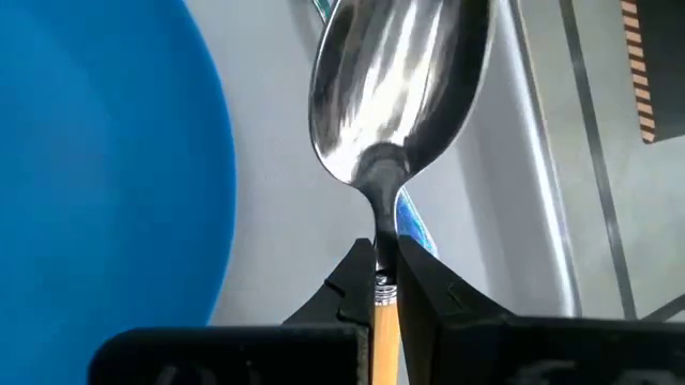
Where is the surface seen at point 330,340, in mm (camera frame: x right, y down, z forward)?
(-2, 15, 35)

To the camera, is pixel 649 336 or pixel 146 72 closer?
pixel 649 336

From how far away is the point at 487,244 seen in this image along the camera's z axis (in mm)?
176

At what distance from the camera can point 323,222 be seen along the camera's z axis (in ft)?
0.490

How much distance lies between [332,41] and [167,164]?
7.5cm

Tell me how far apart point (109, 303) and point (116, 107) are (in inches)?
2.68

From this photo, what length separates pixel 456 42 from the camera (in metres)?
0.096

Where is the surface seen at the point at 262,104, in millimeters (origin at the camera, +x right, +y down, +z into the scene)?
(-33, -36, 140)

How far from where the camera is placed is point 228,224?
0.131 m

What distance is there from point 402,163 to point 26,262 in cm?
12.5

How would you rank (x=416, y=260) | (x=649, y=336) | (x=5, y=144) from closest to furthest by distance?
(x=649, y=336) < (x=416, y=260) < (x=5, y=144)

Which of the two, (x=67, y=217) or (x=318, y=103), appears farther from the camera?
(x=67, y=217)

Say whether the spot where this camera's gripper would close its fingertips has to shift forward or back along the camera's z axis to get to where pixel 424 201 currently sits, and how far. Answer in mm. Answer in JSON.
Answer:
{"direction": "forward", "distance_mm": 55}

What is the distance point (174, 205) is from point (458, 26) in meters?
0.110

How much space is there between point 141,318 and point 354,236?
8.6 centimetres

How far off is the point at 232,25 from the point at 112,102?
0.053 meters

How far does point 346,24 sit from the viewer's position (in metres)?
0.091

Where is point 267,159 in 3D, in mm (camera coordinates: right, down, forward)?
(-32, -14, 141)

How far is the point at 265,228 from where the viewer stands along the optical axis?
141 mm

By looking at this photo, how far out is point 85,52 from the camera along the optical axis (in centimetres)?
11.7

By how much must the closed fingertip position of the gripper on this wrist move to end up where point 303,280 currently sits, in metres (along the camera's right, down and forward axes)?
(-0.028, 0.018, 0.036)

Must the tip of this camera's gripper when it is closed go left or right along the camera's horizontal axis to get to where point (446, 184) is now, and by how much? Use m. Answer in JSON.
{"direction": "right", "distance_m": 0.038}

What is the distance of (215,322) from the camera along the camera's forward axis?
134 millimetres

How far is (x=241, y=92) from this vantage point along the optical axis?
13.7 cm

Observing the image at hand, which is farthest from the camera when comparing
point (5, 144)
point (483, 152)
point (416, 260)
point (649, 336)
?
point (483, 152)

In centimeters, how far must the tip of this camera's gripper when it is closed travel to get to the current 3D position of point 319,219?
4.6
